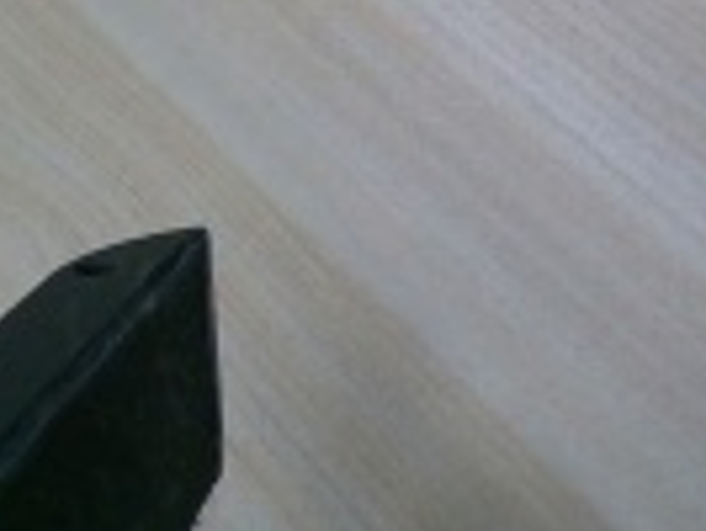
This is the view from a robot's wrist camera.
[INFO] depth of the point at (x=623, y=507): 12.0 cm
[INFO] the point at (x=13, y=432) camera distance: 6.9 cm
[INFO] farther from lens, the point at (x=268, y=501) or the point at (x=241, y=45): the point at (x=241, y=45)
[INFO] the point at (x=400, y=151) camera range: 14.5 cm
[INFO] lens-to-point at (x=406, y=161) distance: 14.4 cm
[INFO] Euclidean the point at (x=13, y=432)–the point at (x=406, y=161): 8.3 cm
